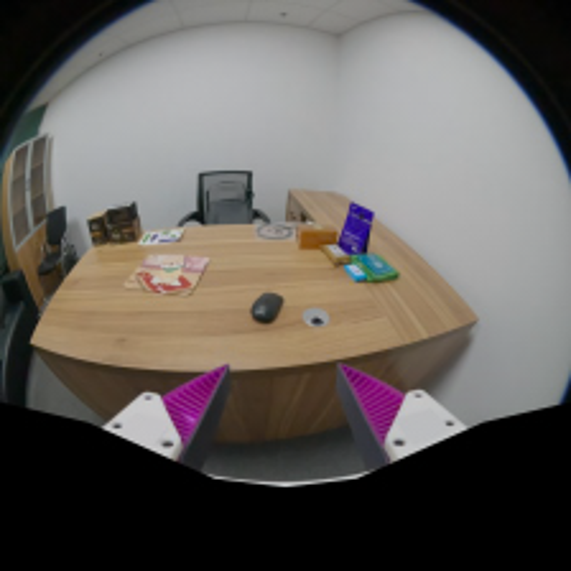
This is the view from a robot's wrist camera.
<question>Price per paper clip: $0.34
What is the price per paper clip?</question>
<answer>$0.34</answer>
<question>Please verify whether the lens is less than 0.2 meters from the wooden desk at pixel [154, 327]. Return a boolean.</question>
<answer>False</answer>
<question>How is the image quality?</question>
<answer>Evenly lit but slightly blurry</answer>
<question>what's the real distance the wooden desk at pixel [154, 327] to the purple box at pixel [355, 230]</question>
<answer>The Euclidean distance from the wooden desk at pixel [154, 327] to the purple box at pixel [355, 230] measures 0.75 meters.</answer>
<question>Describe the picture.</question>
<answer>A wide fisheye view shows a gripper with purple-lined fingers facing an office desk that holds a mouse, a purple package and other small items, with a chair behind it.</answer>
<question>Depth of the purple box at pixel [355, 230] from the viewer?</question>
<answer>The range from the camera to the purple box at pixel [355, 230] is 0.81 meters.</answer>
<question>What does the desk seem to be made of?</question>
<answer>Light brown wood</answer>
<question>If you measured straight from the black office chair at pixel [230, 195] to the dark computer mouse at pixel [266, 307] with a ruler, what would you get?</question>
<answer>Taking depth into account, the black office chair at pixel [230, 195] and the dark computer mouse at pixel [266, 307] are 1.21 meters apart.</answer>
